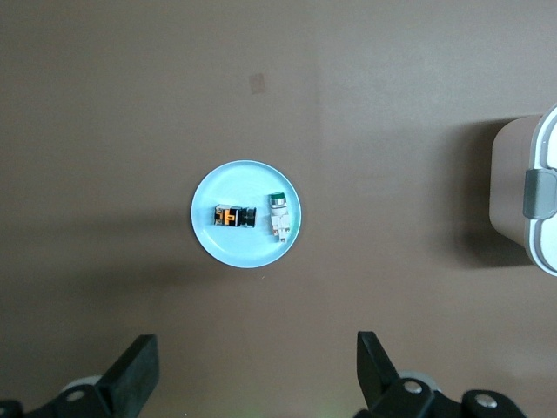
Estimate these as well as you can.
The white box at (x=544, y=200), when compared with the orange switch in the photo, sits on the right.
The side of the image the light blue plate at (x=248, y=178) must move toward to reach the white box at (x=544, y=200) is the right.
